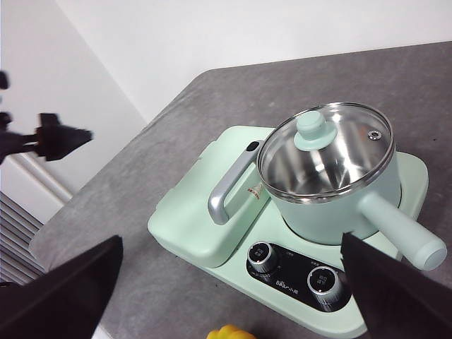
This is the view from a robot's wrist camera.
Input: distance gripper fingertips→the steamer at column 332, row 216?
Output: about 24.1 centimetres
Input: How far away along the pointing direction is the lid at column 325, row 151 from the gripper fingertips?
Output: about 23.9 centimetres
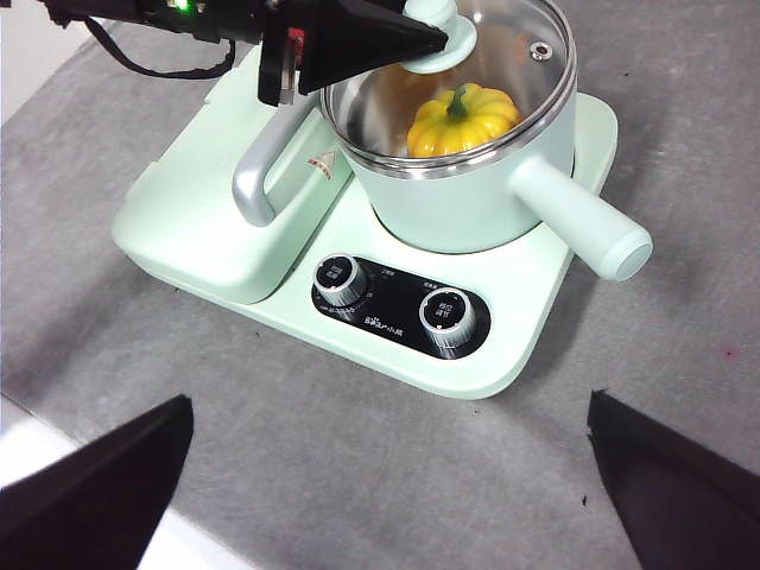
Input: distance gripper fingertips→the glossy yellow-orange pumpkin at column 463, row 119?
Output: about 27.9 centimetres
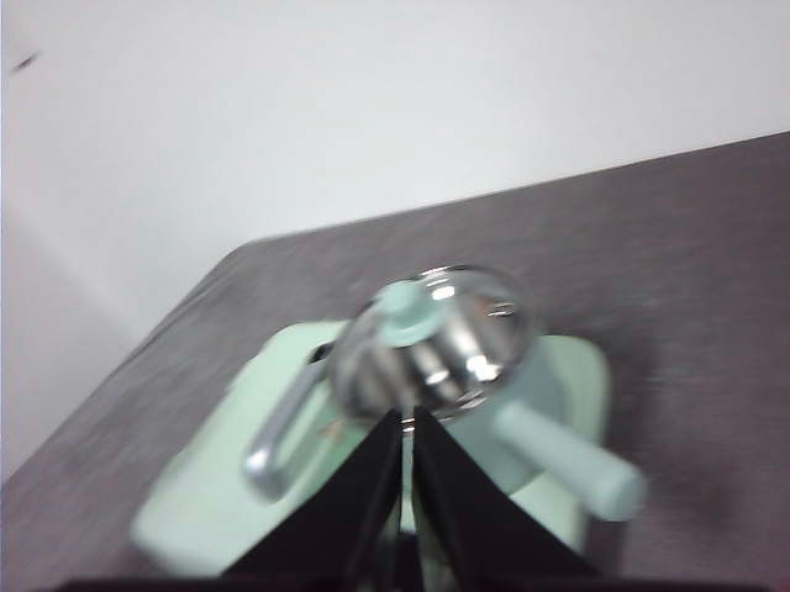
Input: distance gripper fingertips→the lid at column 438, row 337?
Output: about 25.4 centimetres
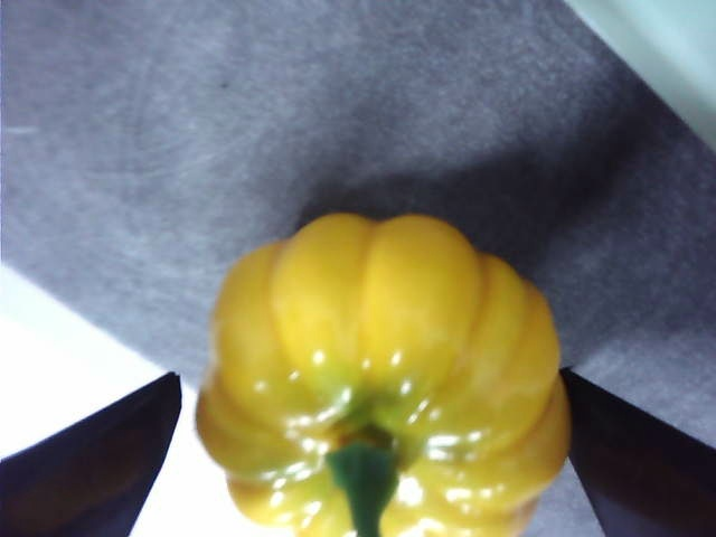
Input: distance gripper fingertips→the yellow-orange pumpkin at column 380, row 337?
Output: about 4.0 centimetres
